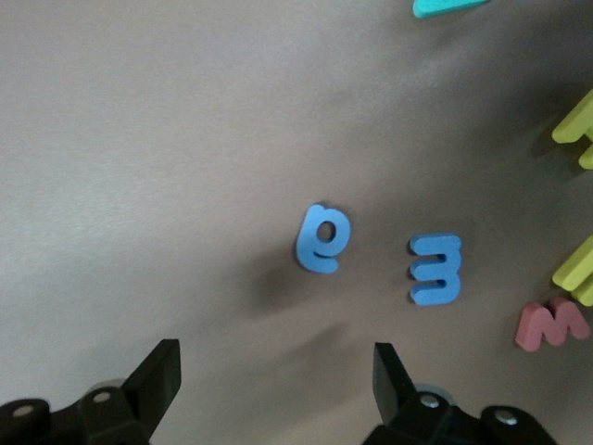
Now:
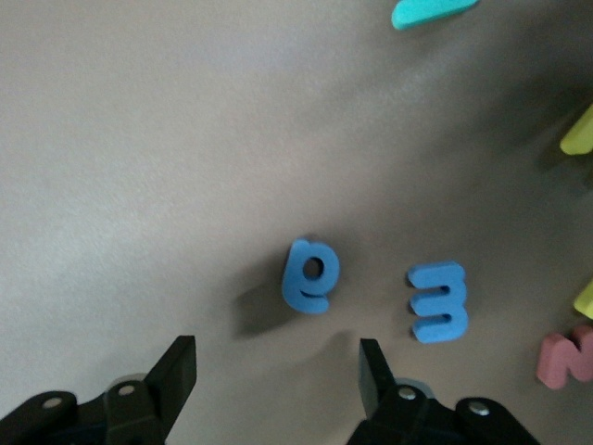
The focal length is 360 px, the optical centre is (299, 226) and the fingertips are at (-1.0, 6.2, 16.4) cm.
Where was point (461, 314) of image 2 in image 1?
[455, 281]
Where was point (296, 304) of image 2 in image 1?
[309, 264]
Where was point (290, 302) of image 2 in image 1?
[304, 262]
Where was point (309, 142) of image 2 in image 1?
[330, 116]
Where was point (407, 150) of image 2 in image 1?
[417, 129]
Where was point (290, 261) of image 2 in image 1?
[305, 224]
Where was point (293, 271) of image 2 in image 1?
[307, 233]
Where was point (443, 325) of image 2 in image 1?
[438, 290]
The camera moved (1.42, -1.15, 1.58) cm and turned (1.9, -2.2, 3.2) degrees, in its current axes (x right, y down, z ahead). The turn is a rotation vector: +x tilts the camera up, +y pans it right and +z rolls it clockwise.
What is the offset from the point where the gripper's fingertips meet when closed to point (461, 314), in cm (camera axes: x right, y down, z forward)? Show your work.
Same point in image 1: (455, 281)
Lens distortion: small
Corrected for the turn = (455, 281) rotated by (-1.9, 2.2, -3.2) degrees = (476, 285)
Shift in y = 285 - 314 = -29 px
Pixels from centre = 285 - 226 = 59 px
Depth = (focal length × move down - pixels from centre × move ahead) / shift = (360 × (-1.15) - 59 × 1.58) / (-29) = (-414 - 93.22) / (-29) = -507.22 / (-29) = 17.5 cm
Right of the camera = (x - centre x) × depth / focal length = (461 - 299) × 17.5 / 360 = 7.9 cm
Down from the camera = (y - centre y) × depth / focal length = (314 - 226) × 17.5 / 360 = 4.3 cm
Offset = (right, down, depth) - fingertips = (7.9, 4.3, 17.5) - (-1.0, 6.2, 16.4) = (8.9, -1.9, 1.1) cm
Would closing now pinch that exact spot? no
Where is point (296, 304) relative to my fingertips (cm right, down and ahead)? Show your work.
Same point in image 1: (309, 264)
Lens distortion: small
Corrected for the turn = (309, 264) rotated by (-1.9, 2.2, -3.2) degrees = (325, 275)
Shift in x = 325 - 296 = 29 px
Pixels from centre = 325 - 299 = 26 px
Depth = (focal length × move right - pixels from centre × move ahead) / shift = (360 × 1.42 - 26 × 1.58) / 29 = (511.2 - 41.08) / 29 = 470.12 / 29 = 16.2 cm
Right of the camera = (x - centre x) × depth / focal length = (296 - 299) × 16.2 / 360 = -0.1 cm
Down from the camera = (y - centre y) × depth / focal length = (304 - 226) × 16.2 / 360 = 3.5 cm
Offset = (right, down, depth) - fingertips = (-0.1, 3.5, 16.2) - (-1.0, 6.2, 16.4) = (0.9, -2.7, -0.2) cm
Would closing now pinch that exact spot? no
